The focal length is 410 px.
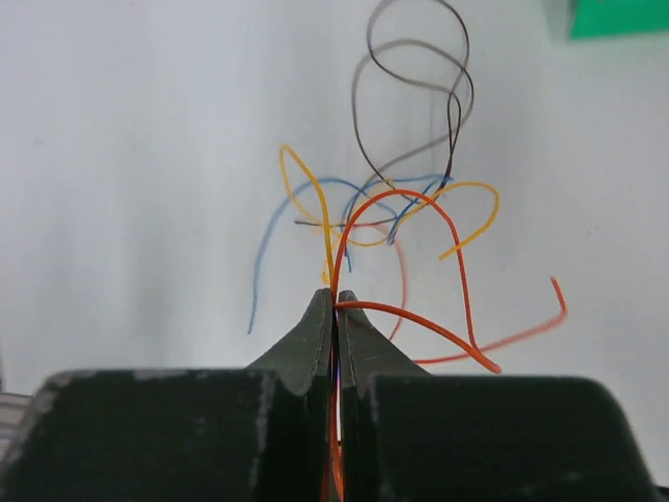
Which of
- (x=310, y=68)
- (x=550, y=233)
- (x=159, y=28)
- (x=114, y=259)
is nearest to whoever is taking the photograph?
(x=550, y=233)

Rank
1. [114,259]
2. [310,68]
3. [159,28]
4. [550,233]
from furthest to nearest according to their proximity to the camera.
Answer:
[114,259], [159,28], [310,68], [550,233]

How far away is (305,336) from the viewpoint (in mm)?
99

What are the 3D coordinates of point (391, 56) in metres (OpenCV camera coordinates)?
(0.047, -0.176, 0.364)

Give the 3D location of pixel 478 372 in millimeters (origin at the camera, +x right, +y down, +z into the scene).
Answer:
(128, 110, 375)

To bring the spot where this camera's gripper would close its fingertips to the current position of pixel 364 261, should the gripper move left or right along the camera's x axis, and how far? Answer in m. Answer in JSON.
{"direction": "right", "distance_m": 0.025}

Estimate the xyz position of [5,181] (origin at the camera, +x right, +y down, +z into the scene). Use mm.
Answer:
(-414, -90, 502)

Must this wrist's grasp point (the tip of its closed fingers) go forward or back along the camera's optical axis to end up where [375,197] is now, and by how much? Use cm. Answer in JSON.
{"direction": "forward", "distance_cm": 23.0}

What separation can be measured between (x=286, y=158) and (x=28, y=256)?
36.6 centimetres

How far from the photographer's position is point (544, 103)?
33.5 cm

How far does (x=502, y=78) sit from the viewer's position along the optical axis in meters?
0.34

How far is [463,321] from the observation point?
0.37 m

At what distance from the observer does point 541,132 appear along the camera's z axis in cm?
33.8

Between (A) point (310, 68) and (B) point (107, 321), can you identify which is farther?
(B) point (107, 321)

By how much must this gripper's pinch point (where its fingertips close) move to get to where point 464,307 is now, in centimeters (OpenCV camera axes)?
(11.5, 3.2, 22.1)

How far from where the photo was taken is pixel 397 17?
35.9 cm

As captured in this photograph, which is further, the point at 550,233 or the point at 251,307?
the point at 251,307

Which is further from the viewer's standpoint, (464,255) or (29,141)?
(29,141)

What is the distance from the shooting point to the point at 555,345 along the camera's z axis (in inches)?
13.90

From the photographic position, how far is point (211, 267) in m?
0.44

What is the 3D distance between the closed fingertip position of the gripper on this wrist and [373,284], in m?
0.24

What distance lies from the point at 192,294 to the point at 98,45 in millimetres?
293

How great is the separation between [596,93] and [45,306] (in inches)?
24.95

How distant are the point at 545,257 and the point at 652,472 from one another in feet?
0.67

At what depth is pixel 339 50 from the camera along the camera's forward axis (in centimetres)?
37.6

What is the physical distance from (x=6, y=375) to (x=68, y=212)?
0.824 feet

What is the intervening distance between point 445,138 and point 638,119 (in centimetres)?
14.8
